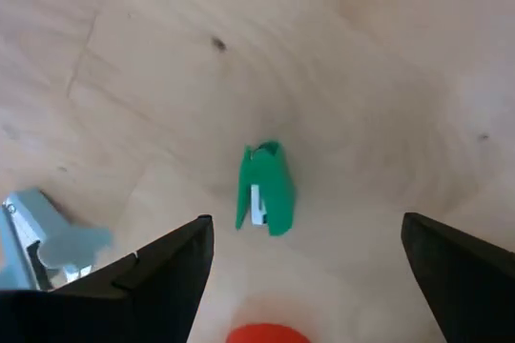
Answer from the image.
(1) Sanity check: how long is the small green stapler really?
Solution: 0.036 m
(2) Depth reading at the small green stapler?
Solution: 0.125 m
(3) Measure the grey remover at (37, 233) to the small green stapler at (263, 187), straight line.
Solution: 0.115 m
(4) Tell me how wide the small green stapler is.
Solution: 0.024 m
